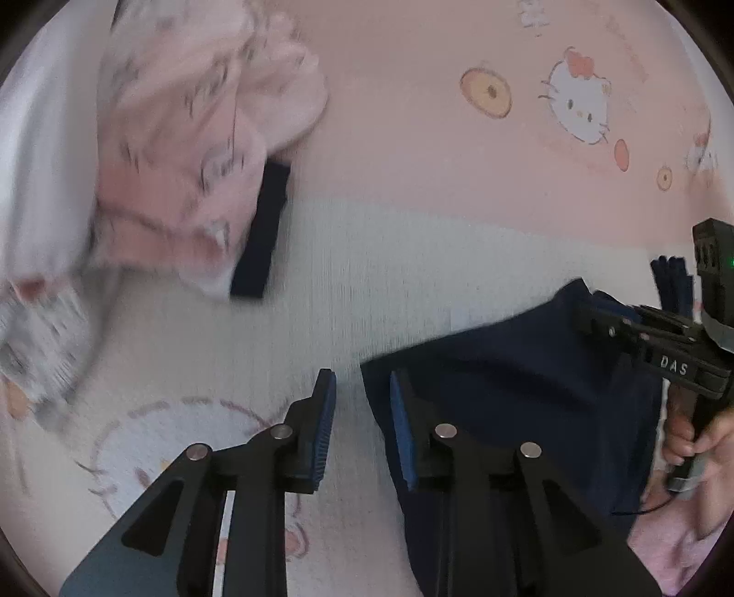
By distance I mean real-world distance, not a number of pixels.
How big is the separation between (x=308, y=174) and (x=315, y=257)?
59 millimetres

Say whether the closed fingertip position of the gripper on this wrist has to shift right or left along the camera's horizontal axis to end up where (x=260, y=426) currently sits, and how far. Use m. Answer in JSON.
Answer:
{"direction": "left", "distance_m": 0.050}

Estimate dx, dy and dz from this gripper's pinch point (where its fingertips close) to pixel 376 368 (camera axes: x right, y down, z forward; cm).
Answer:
(0.6, -0.5, 0.4)

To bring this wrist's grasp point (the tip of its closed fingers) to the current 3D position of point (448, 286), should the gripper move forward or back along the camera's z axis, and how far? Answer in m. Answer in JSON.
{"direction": "forward", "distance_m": 0.034}

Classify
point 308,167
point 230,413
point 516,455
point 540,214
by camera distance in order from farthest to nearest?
point 540,214 → point 308,167 → point 230,413 → point 516,455

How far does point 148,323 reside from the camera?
122 millimetres

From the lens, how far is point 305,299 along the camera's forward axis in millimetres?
145

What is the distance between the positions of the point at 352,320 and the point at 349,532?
0.387ft

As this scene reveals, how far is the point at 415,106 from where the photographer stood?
0.650ft

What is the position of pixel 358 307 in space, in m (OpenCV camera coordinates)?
(-0.003, 0.001, 0.150)

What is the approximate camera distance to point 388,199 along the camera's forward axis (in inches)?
6.78

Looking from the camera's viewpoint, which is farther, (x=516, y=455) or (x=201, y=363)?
(x=201, y=363)

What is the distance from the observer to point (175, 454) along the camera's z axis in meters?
0.11

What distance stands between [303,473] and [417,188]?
0.18 m

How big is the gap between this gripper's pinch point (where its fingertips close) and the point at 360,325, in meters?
0.03

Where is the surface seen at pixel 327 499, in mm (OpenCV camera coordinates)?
(-18, 98, 118)

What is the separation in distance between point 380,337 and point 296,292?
50 millimetres

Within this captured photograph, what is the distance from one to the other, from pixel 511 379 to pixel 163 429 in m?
0.20

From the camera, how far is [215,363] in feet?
0.41

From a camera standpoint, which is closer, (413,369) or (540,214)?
(413,369)

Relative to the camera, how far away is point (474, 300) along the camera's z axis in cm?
16.6

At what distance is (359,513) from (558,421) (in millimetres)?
137

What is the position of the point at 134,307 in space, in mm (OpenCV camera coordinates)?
(-131, 1, 121)

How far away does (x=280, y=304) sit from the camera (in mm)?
141

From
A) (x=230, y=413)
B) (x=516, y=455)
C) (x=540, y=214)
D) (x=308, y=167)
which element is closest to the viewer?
(x=516, y=455)

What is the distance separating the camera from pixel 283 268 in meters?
0.15

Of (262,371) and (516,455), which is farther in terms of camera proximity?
(262,371)
